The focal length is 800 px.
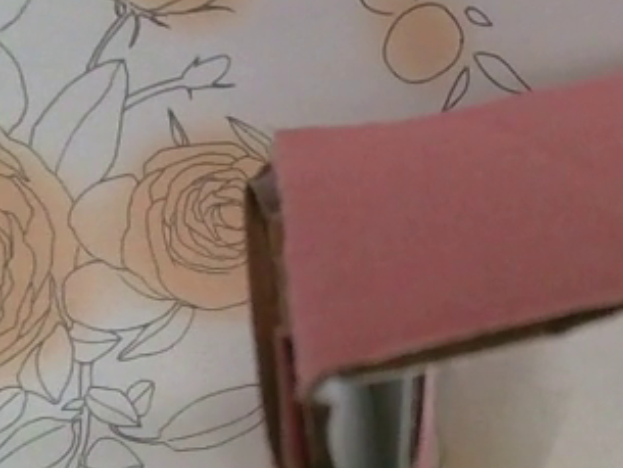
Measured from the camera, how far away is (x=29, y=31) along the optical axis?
126mm

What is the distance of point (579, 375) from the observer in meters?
0.12

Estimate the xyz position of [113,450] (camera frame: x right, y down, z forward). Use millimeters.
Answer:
(-32, 35, 129)

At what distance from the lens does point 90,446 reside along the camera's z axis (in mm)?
129

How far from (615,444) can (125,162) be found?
89 mm

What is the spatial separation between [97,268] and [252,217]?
26mm

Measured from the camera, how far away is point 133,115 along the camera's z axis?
12.6 centimetres

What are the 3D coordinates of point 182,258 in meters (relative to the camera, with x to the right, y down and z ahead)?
(-0.020, 0.004, 0.127)

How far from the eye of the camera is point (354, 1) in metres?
0.12

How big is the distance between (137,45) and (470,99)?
51mm

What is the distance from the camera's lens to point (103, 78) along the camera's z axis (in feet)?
0.41

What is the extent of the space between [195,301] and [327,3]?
50 mm

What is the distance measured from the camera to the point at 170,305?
127 millimetres

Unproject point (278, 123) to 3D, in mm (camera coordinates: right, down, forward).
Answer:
(-5, -17, 125)

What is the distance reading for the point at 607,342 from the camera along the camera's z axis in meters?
0.12

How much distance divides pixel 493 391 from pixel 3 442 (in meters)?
0.08

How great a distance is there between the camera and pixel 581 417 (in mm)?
121
